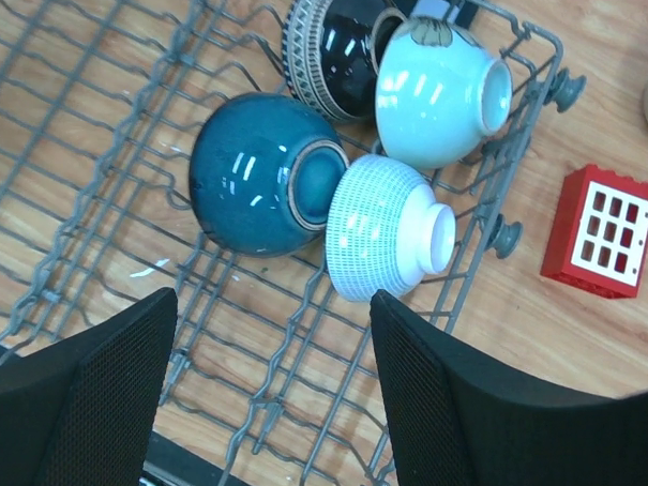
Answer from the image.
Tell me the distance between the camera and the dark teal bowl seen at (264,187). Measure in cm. About 28.6 centimeters.
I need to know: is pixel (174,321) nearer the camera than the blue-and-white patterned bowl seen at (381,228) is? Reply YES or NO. YES
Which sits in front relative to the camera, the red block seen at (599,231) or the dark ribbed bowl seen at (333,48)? Should be the dark ribbed bowl.
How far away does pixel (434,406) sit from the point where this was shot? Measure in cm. About 8.5 centimeters.
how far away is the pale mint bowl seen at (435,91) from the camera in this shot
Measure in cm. 32.1 centimeters.
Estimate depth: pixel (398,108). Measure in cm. About 33.0 centimeters.
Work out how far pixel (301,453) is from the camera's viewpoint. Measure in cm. 36.9 centimeters.
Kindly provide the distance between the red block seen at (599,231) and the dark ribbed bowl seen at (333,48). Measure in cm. Estimated: 26.1 centimeters.
